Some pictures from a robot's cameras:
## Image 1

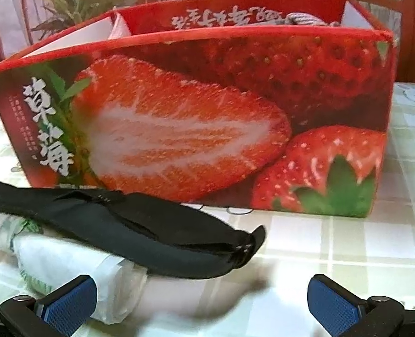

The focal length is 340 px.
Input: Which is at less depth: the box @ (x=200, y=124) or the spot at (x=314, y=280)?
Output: the spot at (x=314, y=280)
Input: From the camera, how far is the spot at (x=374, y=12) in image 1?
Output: 18.7 inches
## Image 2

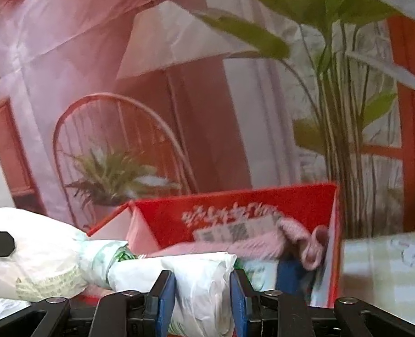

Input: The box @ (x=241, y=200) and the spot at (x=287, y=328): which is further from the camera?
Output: the box @ (x=241, y=200)
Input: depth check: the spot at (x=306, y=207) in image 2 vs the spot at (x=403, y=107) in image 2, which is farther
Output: the spot at (x=403, y=107) in image 2
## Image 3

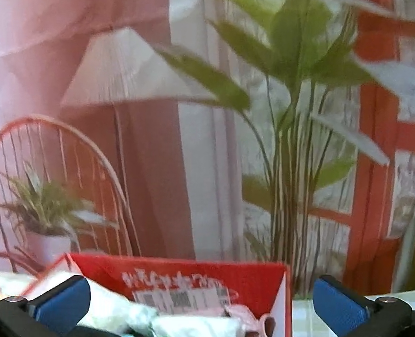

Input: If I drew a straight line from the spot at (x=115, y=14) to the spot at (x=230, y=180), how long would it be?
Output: 13.2 inches
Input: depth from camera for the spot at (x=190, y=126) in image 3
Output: 21.2 inches
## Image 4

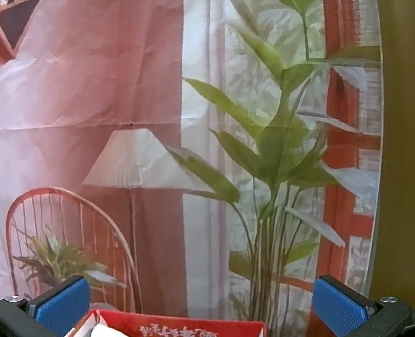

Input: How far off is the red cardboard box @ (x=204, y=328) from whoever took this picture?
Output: 20.2 inches
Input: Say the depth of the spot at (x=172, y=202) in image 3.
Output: 23.3 inches
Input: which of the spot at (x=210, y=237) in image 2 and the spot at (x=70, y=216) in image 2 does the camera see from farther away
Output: the spot at (x=70, y=216) in image 2
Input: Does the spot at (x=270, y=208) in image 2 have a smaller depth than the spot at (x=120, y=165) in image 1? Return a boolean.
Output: false
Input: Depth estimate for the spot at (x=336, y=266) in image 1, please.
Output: 7.5 inches
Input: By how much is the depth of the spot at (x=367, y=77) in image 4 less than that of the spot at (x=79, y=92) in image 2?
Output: 5.3 inches
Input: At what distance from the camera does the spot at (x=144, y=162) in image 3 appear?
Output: 22.5 inches
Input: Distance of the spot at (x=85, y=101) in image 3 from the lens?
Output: 22.1 inches
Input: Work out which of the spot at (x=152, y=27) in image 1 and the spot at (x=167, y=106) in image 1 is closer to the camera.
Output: the spot at (x=167, y=106) in image 1
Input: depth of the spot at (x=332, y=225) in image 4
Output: 24.9 inches
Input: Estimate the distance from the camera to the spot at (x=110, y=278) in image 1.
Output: 6.3 inches
